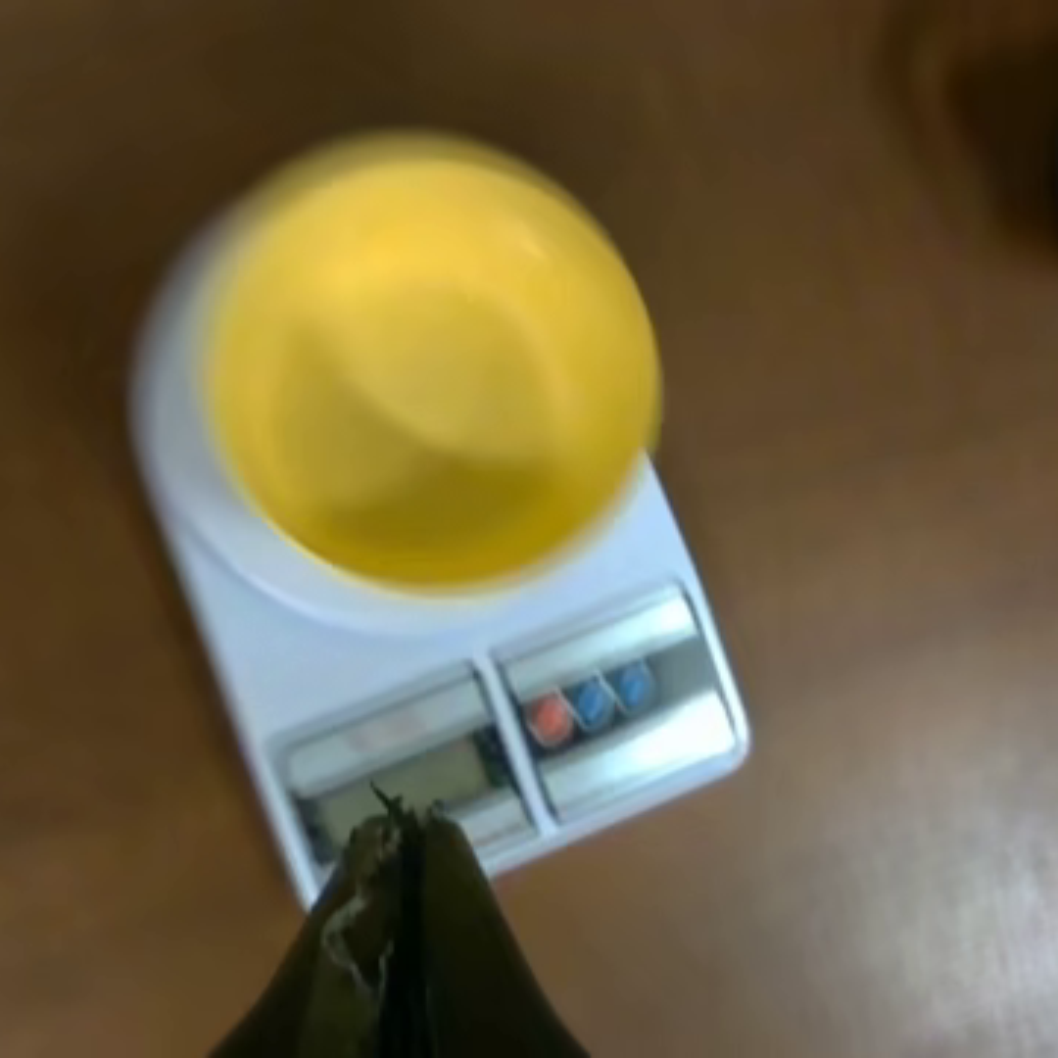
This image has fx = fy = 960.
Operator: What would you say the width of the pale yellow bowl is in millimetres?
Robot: ~117 mm
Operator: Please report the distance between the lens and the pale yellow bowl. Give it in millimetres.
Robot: ~290 mm
